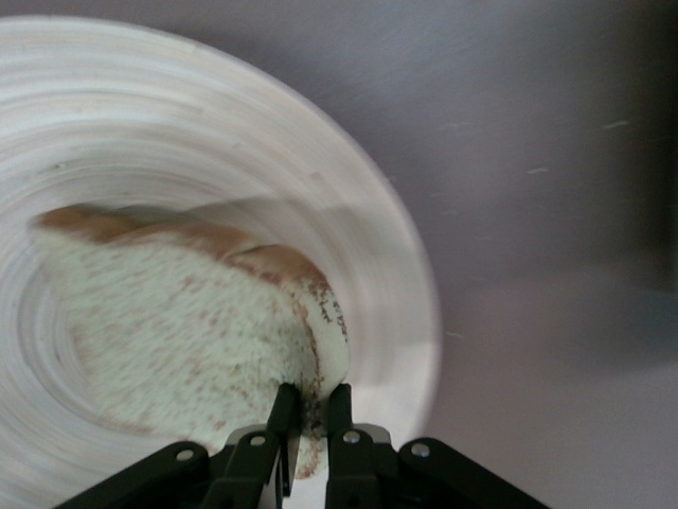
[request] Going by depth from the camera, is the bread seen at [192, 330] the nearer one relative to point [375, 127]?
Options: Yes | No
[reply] Yes
